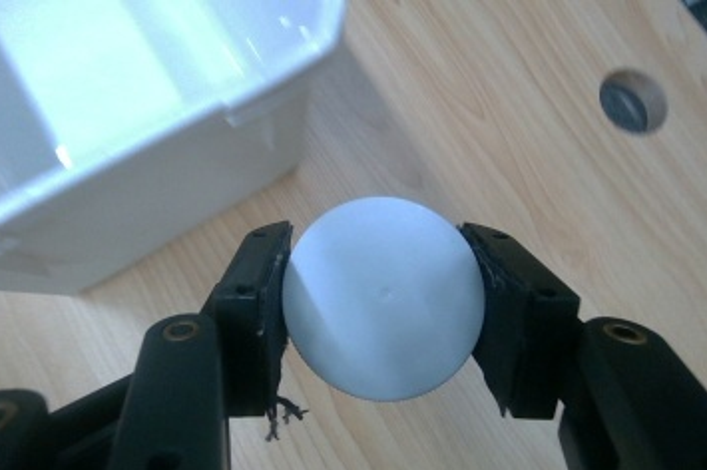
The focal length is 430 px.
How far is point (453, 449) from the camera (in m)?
0.238
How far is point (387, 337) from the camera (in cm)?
8.2
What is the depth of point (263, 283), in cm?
7.8
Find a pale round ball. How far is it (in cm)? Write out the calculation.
Location: (383, 297)
Opposite edges: (384, 198), (384, 401)
Apparent size = 401 - 198 = 203 px
Real size ≈ 4.0 cm
Distance from the camera = focal length * real size / apparent size = 430 * 4.0 / 203 = 8.5 cm
